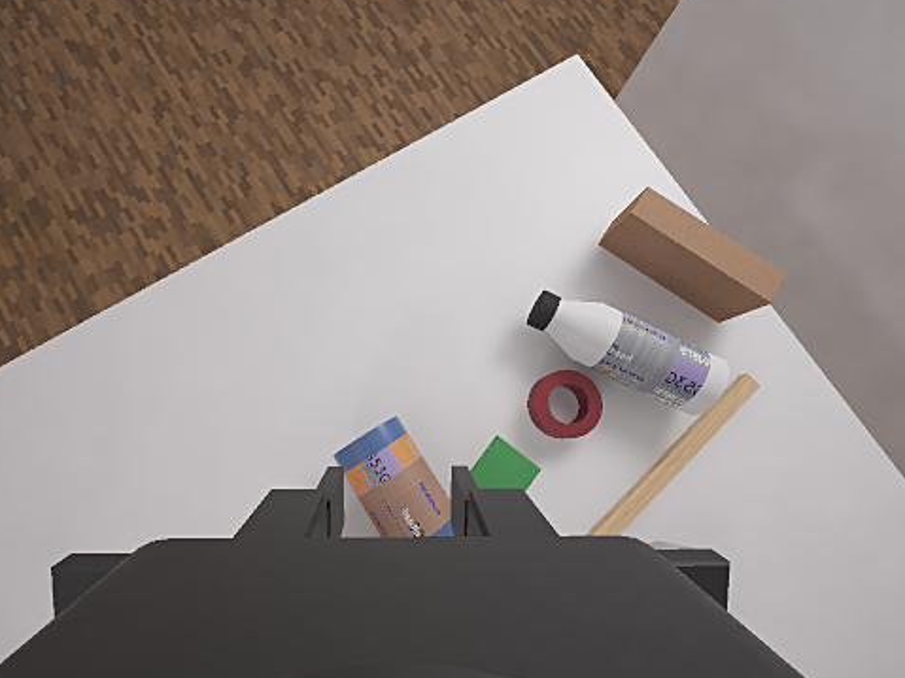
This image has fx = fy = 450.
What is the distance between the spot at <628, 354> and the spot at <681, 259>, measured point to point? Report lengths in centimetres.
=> 9 centimetres
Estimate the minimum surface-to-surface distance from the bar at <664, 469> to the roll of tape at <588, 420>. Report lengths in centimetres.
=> 6 centimetres
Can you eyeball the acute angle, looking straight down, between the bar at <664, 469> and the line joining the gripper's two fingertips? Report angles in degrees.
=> 42°
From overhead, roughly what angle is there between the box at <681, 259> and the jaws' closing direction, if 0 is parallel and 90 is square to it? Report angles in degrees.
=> 35°
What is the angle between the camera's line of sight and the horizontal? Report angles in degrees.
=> 74°
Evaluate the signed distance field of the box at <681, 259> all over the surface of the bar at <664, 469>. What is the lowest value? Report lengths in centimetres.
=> 5 centimetres
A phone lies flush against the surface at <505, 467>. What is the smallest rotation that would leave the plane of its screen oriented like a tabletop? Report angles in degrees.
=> 0°
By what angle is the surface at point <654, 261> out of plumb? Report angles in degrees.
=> 0°
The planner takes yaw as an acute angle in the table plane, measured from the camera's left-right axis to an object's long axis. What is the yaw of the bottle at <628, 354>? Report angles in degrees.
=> 25°
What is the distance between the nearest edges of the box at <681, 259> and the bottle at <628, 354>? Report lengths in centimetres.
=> 4 centimetres
